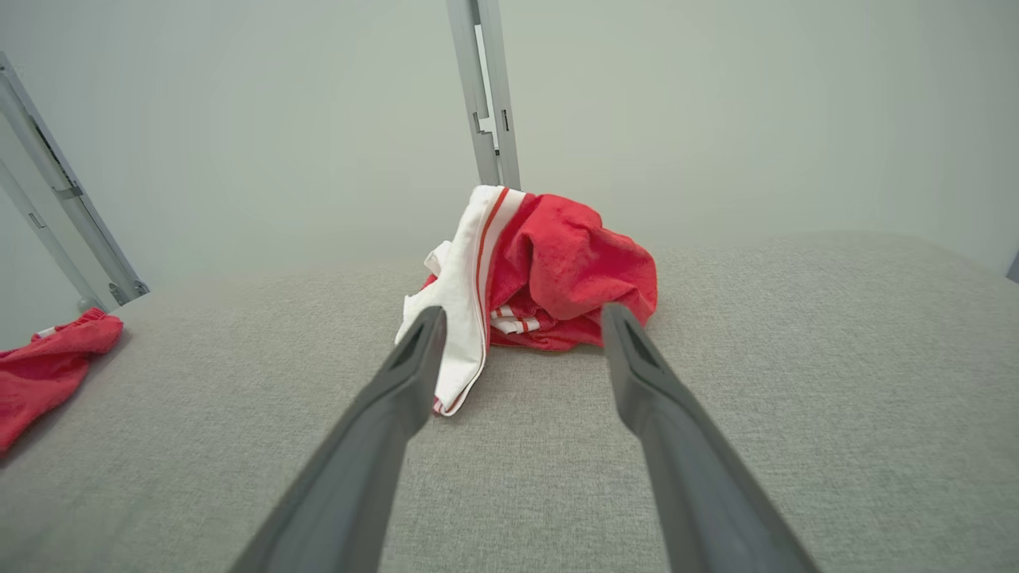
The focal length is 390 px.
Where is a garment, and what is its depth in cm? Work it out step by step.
Position in the image: (532, 265)
Edge pixels: (474, 190), (548, 349)
Size in the image = sqrt((548 - 474)^2 + (349 - 190)^2) = 175 px
Physical size ≈ 12.4 cm
Distance = focal length * physical size / size in the image = 390 * 12.4 / 175 = 27.6 cm
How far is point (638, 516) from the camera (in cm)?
19.0
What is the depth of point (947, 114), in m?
0.582
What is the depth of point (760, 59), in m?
0.588
